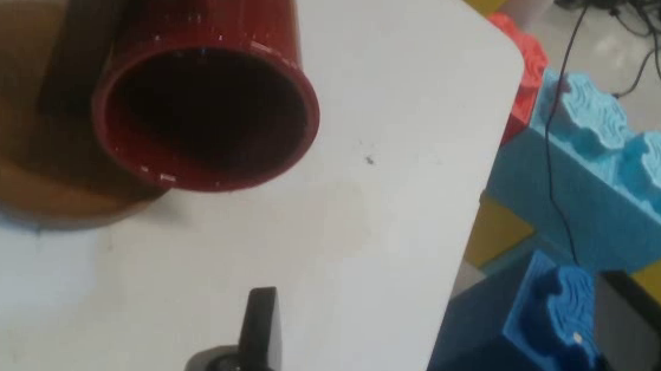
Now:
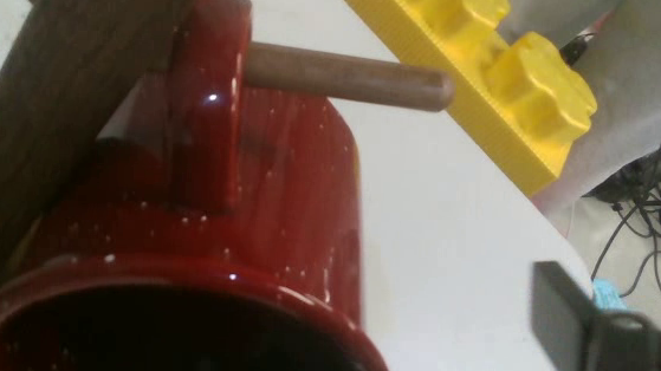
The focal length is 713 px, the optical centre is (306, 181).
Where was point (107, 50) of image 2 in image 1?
out of view
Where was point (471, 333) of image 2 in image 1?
[420, 105]
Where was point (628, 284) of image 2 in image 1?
[629, 83]
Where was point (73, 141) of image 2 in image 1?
out of view
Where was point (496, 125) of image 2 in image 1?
out of view
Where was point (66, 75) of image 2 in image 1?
out of view
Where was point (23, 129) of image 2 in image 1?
out of view
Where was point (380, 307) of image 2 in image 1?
[348, 95]
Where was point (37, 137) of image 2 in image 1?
out of view
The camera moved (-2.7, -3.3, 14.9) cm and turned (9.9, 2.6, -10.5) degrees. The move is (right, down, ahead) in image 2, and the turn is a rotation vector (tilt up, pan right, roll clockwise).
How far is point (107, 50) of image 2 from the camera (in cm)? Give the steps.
In image 1: out of view, so can't triangulate
Estimated depth ≈ 13.8 cm
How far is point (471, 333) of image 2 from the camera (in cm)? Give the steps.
In image 1: (420, 105)
Lens distortion: small
With the camera's turn undone = (420, 105) rotated by (-9.9, -2.6, 10.5) degrees = (388, 247)
Parallax in y = 247 - 333 = -86 px
Pixels from centre = 247 - 181 = 66 px
Depth = (focal length · move down - pixels from centre · move ahead) / parallax = (713 · (-3.3) - 66 · 14.9) / (-86) = (-2352.9 - 983.4) / (-86) = -3336.3 / (-86) = 38.8 cm
